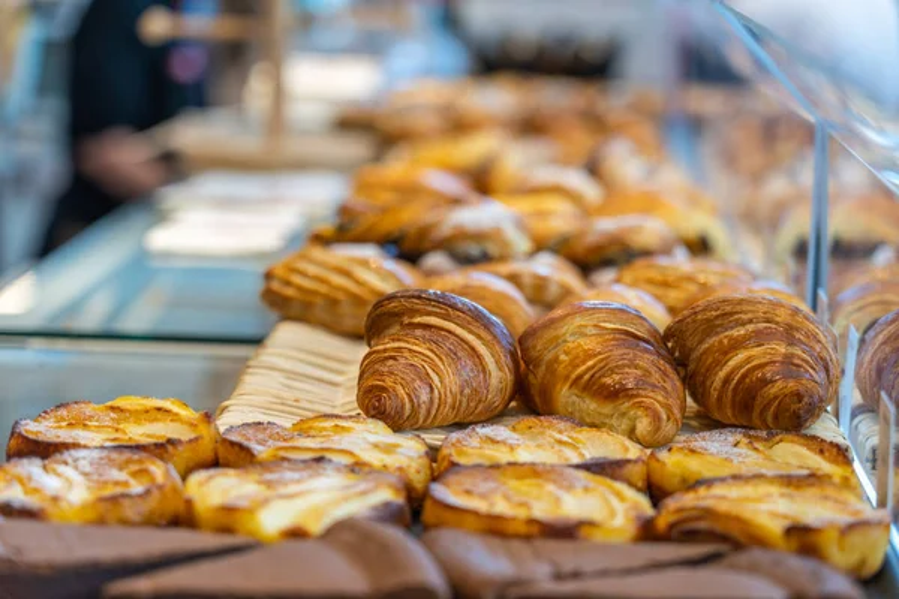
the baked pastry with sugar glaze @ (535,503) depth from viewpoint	82.4 centimeters
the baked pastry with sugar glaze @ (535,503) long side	10.0 centimeters
